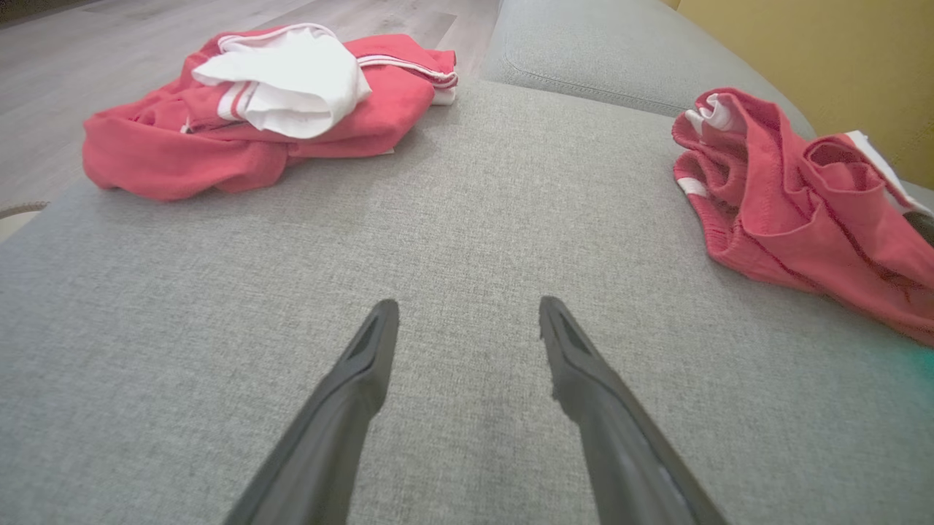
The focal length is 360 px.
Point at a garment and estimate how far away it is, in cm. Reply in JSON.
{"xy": [799, 203], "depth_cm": 16.5}
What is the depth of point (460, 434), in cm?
12.9
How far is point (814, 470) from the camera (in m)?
0.13
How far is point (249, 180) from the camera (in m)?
0.19
